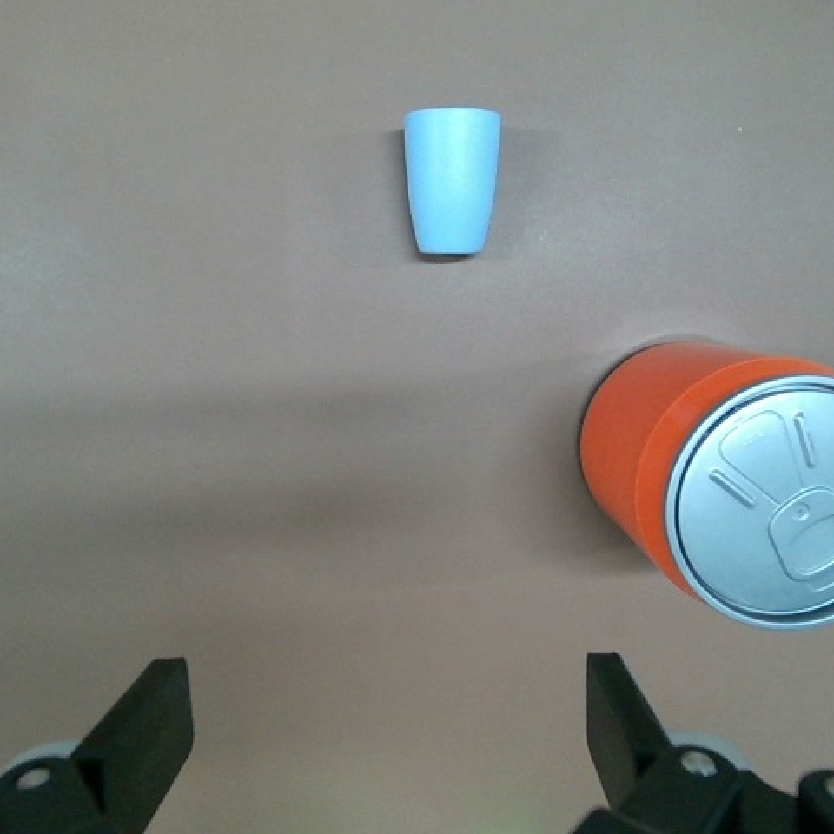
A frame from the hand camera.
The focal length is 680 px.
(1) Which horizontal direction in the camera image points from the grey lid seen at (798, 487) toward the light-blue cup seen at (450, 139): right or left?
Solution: left
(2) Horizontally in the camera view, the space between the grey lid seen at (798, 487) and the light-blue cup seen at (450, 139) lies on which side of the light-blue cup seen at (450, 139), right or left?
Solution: right
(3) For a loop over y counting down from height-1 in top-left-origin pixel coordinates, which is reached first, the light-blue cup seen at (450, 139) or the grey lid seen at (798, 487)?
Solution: the grey lid
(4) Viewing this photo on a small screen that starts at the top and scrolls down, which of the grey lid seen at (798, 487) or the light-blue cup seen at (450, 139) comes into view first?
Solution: the light-blue cup
